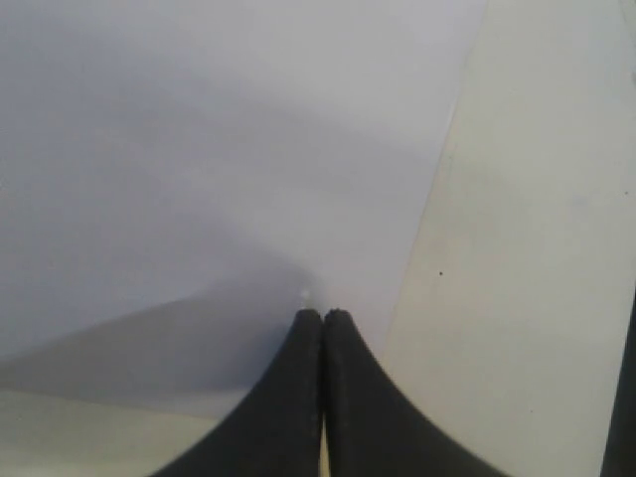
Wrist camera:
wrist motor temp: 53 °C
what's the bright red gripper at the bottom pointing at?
It's black, not red; it's pointing at the pale sheet.
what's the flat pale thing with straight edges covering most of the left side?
looks like a sheet of white paper
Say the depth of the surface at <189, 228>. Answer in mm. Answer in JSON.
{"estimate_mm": 113}
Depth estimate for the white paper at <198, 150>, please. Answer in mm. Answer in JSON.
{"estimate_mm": 113}
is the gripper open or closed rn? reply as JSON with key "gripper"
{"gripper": "closed"}
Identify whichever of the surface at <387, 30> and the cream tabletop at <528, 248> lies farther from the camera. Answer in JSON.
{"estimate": "cream tabletop at <528, 248>"}
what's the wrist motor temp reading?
53 °C
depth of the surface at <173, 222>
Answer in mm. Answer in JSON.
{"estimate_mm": 111}
